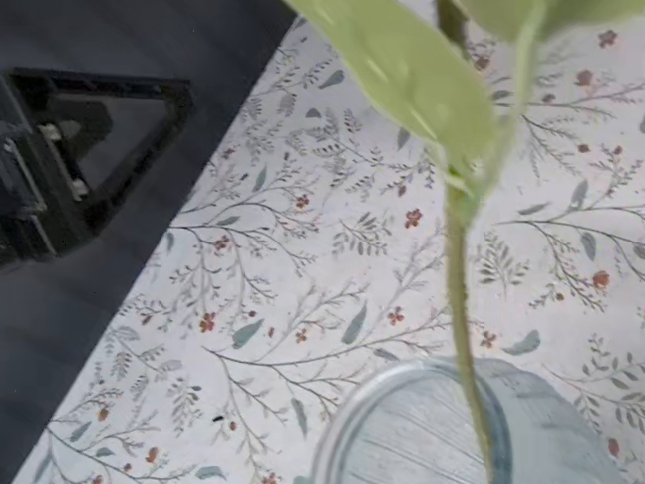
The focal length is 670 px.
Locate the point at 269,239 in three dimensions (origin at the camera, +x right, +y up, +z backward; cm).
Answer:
(-3.9, 0.5, -64.6)

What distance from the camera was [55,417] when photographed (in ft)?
2.329

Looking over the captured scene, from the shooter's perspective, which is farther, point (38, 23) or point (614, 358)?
point (38, 23)

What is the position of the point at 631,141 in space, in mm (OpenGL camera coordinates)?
(225, 69, -451)

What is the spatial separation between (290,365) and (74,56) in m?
0.363

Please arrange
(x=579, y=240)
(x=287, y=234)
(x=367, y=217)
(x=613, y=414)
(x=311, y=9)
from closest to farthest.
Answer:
1. (x=311, y=9)
2. (x=613, y=414)
3. (x=579, y=240)
4. (x=367, y=217)
5. (x=287, y=234)

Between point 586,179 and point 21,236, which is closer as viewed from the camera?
point 21,236

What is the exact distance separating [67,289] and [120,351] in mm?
103

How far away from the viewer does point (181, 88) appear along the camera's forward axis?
1.046 feet

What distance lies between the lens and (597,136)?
0.471 metres

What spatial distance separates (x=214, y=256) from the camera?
68.2 centimetres

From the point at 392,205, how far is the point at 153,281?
264mm

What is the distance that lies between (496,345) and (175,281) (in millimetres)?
349

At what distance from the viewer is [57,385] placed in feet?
2.553

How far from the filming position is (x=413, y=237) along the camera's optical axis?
54.1 centimetres

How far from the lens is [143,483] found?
0.604 metres

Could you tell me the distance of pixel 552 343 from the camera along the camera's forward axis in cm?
42.7
